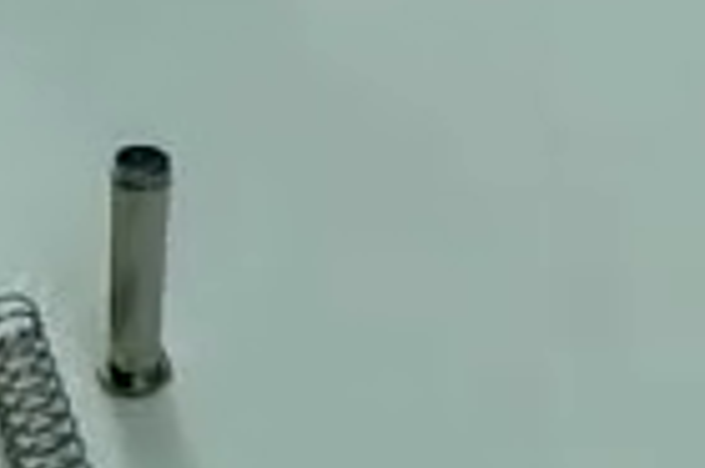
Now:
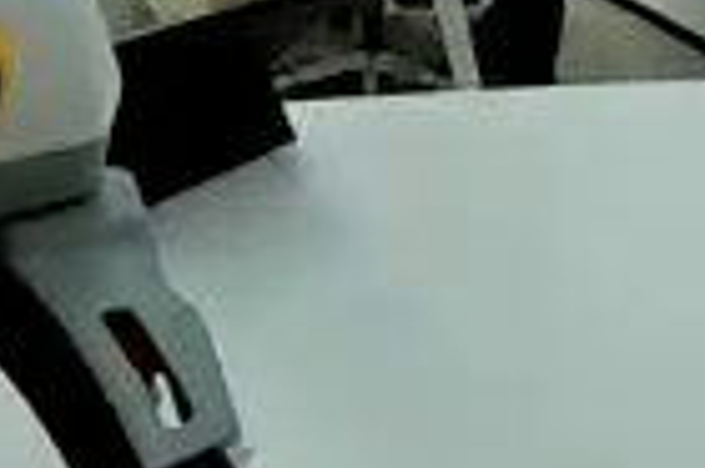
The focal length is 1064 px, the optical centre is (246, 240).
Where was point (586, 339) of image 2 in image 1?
out of view
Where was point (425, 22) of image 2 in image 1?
out of view
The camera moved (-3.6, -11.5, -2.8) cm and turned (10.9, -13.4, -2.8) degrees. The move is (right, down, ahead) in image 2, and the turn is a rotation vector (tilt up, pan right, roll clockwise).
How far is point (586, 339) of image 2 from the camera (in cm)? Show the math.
Match in image 1: out of view, so can't triangulate
Estimated depth ~ 52.9 cm
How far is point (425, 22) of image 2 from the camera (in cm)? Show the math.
Match in image 1: out of view, so can't triangulate
Estimated depth ~ 261.5 cm
